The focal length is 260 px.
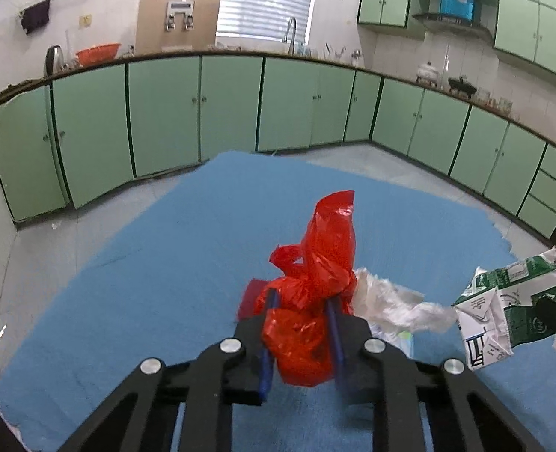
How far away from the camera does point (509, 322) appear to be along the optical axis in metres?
0.123

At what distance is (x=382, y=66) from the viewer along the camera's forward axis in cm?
260.2

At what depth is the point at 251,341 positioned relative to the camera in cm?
8.3

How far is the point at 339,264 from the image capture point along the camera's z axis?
10.9 centimetres

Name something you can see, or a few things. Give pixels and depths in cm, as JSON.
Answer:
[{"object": "blue cloth", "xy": [150, 277], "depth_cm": 24.4}, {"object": "red plastic bag", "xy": [315, 290], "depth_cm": 10.7}]

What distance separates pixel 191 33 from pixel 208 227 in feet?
5.415

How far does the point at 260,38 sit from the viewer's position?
1833 millimetres

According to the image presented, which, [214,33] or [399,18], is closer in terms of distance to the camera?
[214,33]

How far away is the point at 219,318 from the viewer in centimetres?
21.3

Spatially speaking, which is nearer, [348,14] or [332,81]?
[332,81]

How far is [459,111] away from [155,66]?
225.2 cm

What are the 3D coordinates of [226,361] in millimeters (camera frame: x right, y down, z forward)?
(-16, 40, 70)

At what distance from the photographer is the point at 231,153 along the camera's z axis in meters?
0.536

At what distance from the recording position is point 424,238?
1.076 ft

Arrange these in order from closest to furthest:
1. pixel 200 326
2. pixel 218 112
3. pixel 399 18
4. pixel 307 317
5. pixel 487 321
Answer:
pixel 307 317, pixel 487 321, pixel 200 326, pixel 218 112, pixel 399 18

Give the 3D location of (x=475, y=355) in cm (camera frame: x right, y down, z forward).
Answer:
(13.1, 8.8, 12.4)

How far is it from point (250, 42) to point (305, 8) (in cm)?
75.3

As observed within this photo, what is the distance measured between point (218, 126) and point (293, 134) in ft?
2.084
